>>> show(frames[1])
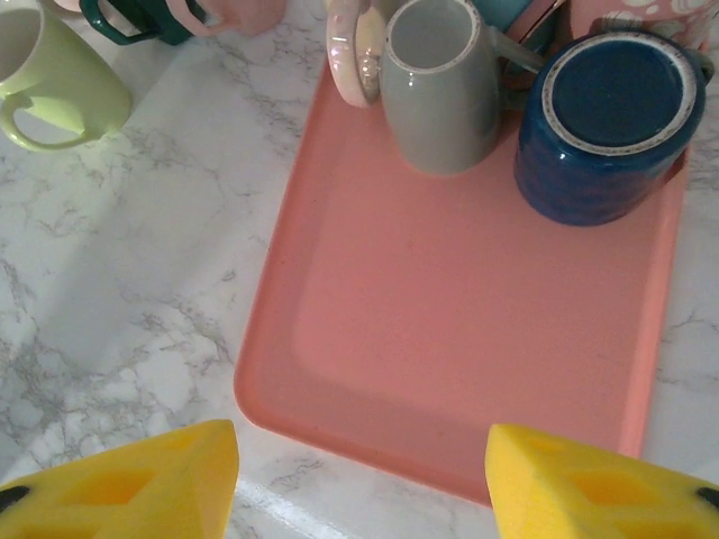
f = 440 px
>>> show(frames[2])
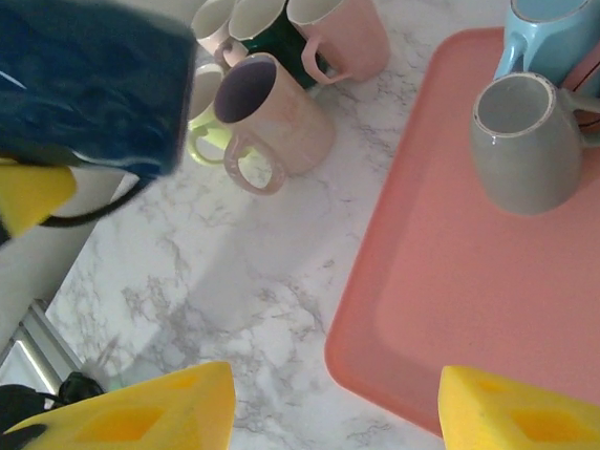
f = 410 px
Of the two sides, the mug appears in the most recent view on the left.
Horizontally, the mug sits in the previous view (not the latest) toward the right.
